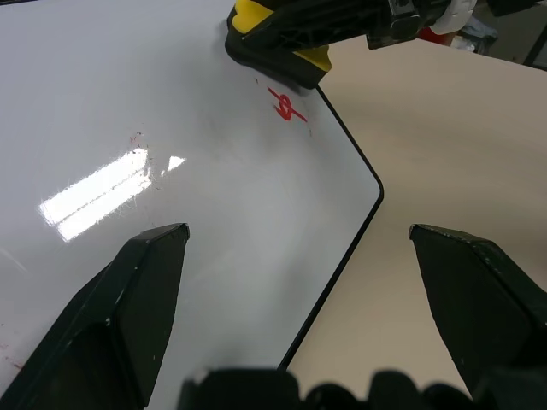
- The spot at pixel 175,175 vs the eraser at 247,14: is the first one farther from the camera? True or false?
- false
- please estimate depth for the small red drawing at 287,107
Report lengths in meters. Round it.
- 0.23 meters
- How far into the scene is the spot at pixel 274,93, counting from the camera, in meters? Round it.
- 0.22 meters
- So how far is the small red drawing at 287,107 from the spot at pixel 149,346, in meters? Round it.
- 0.19 meters
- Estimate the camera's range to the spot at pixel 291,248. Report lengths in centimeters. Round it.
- 19 centimeters
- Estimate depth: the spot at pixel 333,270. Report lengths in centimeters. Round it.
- 21 centimeters
